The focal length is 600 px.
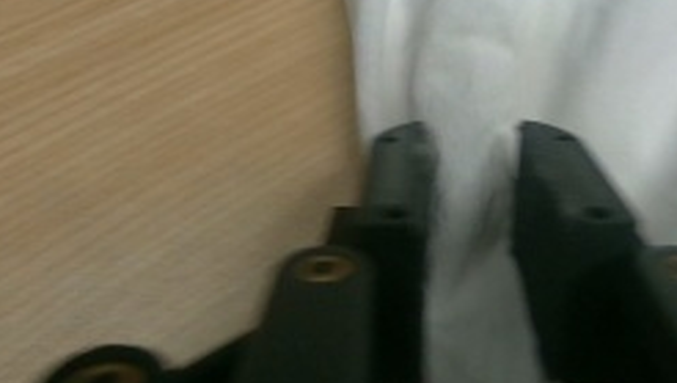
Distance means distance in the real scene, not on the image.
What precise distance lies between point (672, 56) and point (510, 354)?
6.9cm

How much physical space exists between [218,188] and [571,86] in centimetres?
7.0

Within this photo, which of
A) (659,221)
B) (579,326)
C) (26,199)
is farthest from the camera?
(26,199)

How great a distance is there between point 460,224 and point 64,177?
0.078 metres

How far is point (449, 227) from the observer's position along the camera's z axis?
0.095 metres

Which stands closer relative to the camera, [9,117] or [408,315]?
[408,315]

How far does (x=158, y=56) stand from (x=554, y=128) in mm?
85

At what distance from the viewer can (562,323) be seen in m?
0.075

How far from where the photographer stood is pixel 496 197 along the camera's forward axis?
97 millimetres

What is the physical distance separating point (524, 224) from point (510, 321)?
0.015 metres

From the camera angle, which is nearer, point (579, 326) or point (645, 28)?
point (579, 326)

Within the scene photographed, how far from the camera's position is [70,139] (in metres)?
0.126

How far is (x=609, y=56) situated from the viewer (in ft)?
0.360

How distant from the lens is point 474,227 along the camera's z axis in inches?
3.77

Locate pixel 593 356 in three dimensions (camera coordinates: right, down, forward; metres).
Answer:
(0.033, 0.022, 0.076)

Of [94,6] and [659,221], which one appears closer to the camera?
[659,221]

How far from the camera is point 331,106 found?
0.124 meters

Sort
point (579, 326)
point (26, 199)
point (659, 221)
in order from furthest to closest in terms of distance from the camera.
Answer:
point (26, 199)
point (659, 221)
point (579, 326)

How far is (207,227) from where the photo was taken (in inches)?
4.60

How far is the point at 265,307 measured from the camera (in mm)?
67

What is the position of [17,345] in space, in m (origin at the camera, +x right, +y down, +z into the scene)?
(-0.055, 0.026, 0.112)

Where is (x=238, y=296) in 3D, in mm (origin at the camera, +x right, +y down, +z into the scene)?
(-17, 19, 112)
